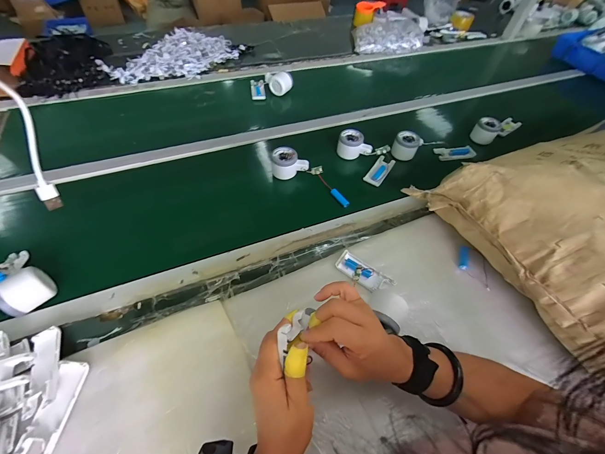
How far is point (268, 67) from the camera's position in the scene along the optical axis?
3.042 feet

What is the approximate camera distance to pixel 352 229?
542 millimetres

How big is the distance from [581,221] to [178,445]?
616mm

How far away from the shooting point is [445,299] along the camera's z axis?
460mm

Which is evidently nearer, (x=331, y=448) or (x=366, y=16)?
(x=331, y=448)

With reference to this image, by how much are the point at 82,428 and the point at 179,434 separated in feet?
0.386

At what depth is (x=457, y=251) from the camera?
51.8 centimetres

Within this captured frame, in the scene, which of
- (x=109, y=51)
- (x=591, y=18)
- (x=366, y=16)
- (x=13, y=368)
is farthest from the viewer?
(x=591, y=18)

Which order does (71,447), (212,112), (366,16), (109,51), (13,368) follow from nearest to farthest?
(71,447) < (13,368) < (212,112) < (109,51) < (366,16)

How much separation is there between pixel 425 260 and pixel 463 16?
4.511ft

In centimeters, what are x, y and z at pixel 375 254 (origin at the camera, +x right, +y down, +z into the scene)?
(13.6, 5.1, 50.5)

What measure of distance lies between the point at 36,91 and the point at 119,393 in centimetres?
87.1

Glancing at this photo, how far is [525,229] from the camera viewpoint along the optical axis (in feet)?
1.295

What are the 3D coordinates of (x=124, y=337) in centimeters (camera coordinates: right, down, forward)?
(-26.5, 16.5, 40.1)

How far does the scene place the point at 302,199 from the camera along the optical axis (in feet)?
2.163

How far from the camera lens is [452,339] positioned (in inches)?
16.86

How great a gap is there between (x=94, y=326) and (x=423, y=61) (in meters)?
1.512

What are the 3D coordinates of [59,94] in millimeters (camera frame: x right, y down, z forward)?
(-692, -379, 768)

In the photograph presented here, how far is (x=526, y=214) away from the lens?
39.2 centimetres

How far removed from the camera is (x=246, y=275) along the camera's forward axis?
1.573 ft

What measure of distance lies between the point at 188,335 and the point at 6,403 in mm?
221

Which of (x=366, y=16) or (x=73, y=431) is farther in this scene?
(x=366, y=16)
